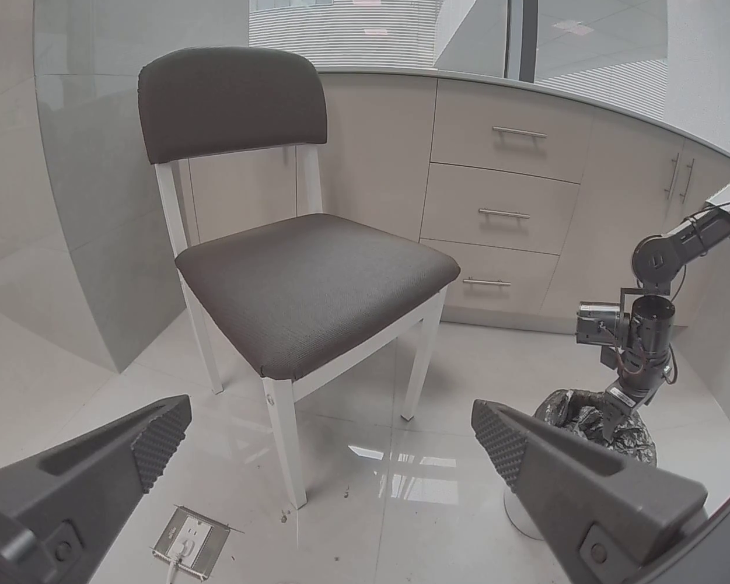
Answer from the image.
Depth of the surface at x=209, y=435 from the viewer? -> ~635mm.
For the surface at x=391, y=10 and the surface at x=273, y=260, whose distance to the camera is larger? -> The surface at x=391, y=10.
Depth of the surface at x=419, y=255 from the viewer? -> ~499mm.
